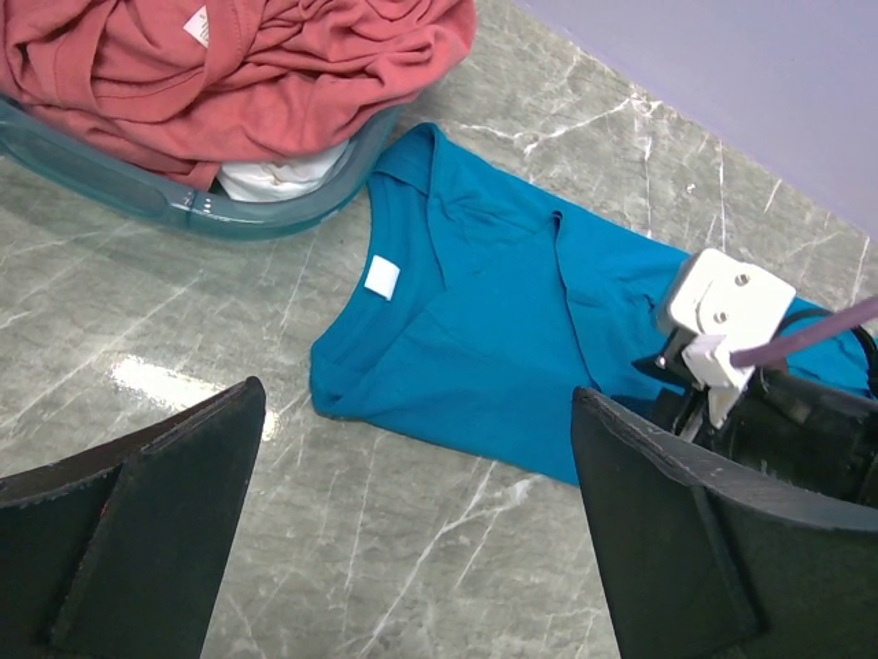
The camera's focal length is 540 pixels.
Q: Compared with panning left, does panning the camera right carry less or more chance of the white cloth @ <288, 179> blocking the middle of the view?
A: less
Q: If the white cloth @ <288, 179> gets towed away from the middle of the image, which side goes last, right or left?
A: right
Q: For someone facing the lens head-on, which arm, left or right, could reach the teal plastic basket @ <139, 192> without crossing their body?
A: right
